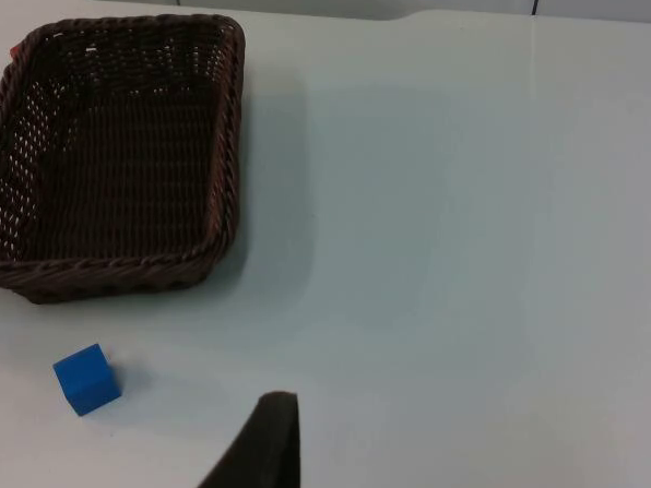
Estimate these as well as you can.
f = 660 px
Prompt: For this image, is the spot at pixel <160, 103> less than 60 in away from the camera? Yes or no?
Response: Yes

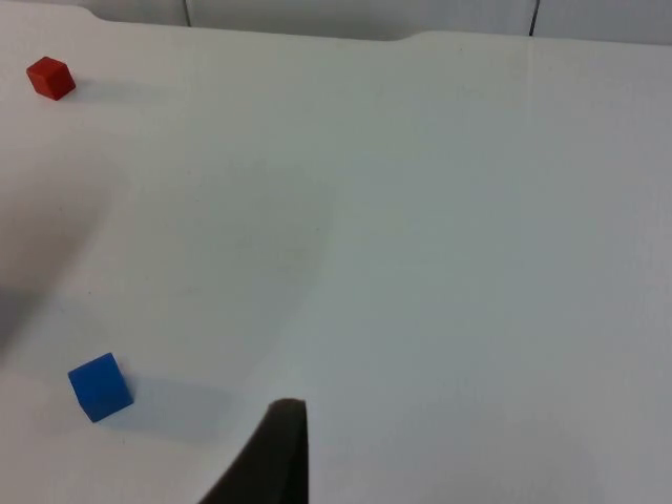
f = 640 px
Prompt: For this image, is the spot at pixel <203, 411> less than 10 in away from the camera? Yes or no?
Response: No

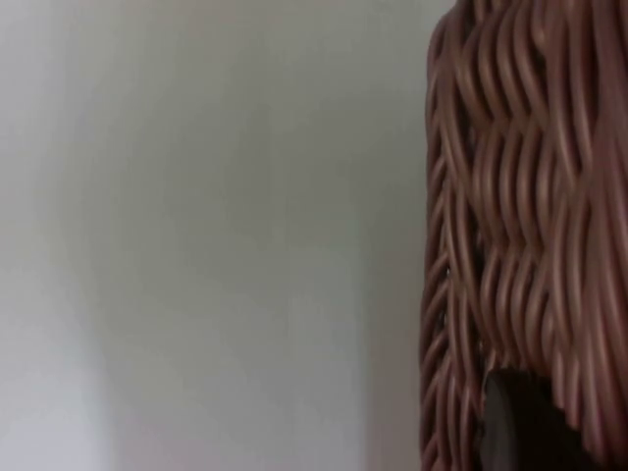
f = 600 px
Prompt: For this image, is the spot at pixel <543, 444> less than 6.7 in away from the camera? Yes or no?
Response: Yes

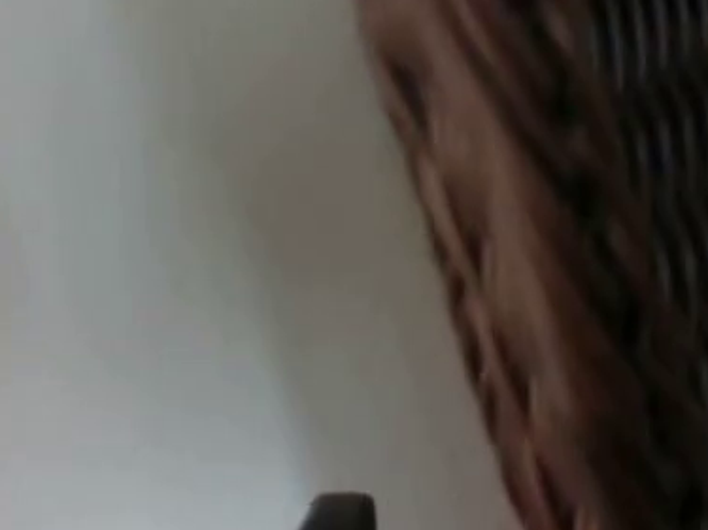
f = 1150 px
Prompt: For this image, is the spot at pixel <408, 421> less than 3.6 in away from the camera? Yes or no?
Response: No

